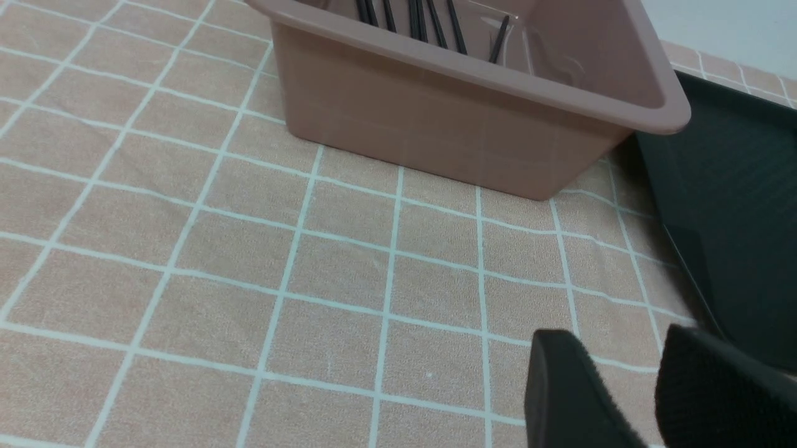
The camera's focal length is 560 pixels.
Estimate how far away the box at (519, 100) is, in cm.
27.4
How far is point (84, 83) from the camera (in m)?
0.29
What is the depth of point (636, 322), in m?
0.29
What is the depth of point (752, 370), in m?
0.09
